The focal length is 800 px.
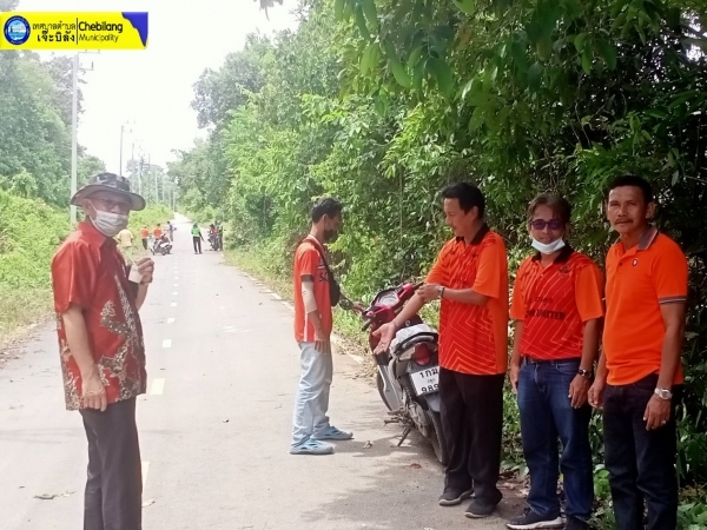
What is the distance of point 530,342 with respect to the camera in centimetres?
420

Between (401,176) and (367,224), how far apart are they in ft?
4.81

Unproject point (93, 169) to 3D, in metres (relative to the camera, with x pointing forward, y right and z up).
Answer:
(60.09, -19.61, 7.25)

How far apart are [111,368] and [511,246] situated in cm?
481

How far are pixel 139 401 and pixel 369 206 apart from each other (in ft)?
17.6

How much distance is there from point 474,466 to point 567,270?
1.32 meters

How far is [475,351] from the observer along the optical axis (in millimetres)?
4469

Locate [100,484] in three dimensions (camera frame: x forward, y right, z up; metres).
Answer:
(3.81, -1.21, -1.05)

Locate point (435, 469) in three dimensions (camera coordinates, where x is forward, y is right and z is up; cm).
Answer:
(560, 58, -144)

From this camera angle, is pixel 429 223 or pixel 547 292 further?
pixel 429 223

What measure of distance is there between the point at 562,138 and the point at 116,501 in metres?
3.83

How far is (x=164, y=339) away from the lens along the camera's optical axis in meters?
12.6

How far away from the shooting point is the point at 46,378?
9602 millimetres

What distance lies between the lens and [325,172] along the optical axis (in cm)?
1352

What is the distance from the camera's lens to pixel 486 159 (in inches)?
236

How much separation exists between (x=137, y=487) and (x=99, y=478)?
18cm

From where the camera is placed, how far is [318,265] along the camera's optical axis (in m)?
5.89

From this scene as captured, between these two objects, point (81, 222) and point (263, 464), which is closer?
point (81, 222)

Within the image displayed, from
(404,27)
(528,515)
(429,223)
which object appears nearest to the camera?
(404,27)

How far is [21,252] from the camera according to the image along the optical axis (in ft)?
72.2

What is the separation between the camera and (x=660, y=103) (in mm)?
4508

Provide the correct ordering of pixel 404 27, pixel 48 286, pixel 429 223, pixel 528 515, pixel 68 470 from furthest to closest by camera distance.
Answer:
pixel 48 286 > pixel 429 223 > pixel 68 470 > pixel 528 515 > pixel 404 27

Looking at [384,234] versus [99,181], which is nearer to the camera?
[99,181]
